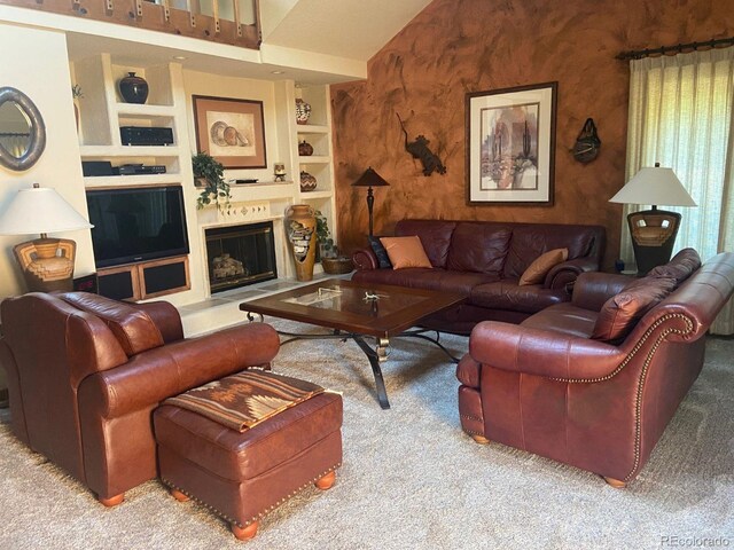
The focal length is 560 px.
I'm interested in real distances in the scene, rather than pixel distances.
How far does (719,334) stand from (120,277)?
4.96 m

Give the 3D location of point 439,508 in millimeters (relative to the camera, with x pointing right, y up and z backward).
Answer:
(296, -949, -2283)

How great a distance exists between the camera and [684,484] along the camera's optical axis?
7.79 ft

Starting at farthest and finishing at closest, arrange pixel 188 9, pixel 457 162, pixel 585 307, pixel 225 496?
pixel 457 162, pixel 188 9, pixel 585 307, pixel 225 496

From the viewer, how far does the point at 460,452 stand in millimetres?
2715

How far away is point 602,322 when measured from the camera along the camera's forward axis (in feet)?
7.75

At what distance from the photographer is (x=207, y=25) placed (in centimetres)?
466

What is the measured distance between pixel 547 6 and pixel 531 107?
843mm

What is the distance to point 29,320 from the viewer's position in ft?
8.08

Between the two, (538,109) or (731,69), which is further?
(538,109)

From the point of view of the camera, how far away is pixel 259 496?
6.88ft

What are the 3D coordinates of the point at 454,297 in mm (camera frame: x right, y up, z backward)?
(605, -154, -3875)

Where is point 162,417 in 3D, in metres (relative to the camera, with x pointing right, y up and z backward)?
(-0.83, -0.58, -2.28)

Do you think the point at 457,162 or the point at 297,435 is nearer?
the point at 297,435

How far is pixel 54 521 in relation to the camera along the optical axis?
225cm

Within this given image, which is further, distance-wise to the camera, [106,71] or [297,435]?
[106,71]

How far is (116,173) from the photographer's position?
4.80m

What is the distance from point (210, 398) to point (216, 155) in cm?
401

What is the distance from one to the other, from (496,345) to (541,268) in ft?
6.49

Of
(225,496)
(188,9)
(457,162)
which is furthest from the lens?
(457,162)

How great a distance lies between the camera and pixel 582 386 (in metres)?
2.36

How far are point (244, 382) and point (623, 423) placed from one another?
1587 mm

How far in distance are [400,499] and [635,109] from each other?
370 centimetres
